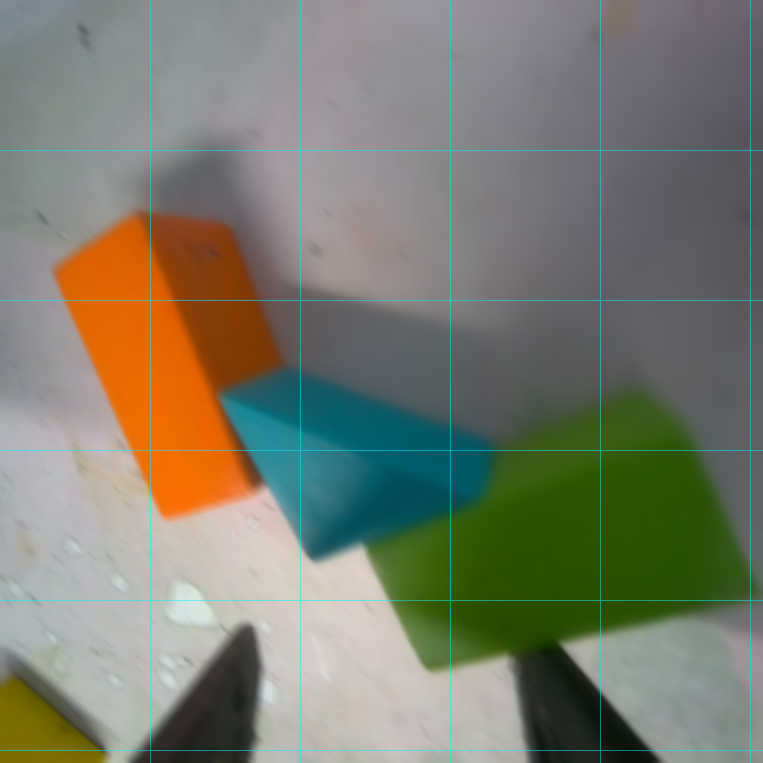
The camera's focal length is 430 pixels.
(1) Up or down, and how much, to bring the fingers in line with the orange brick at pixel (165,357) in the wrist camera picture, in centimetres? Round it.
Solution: up 5 centimetres
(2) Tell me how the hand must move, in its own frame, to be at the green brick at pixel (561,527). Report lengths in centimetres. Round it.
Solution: right 3 centimetres, up 3 centimetres, back 1 centimetre
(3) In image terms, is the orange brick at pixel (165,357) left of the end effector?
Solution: yes
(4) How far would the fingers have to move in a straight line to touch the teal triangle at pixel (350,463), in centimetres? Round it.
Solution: 4 centimetres
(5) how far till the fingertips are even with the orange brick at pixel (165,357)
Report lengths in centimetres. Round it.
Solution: 3 centimetres
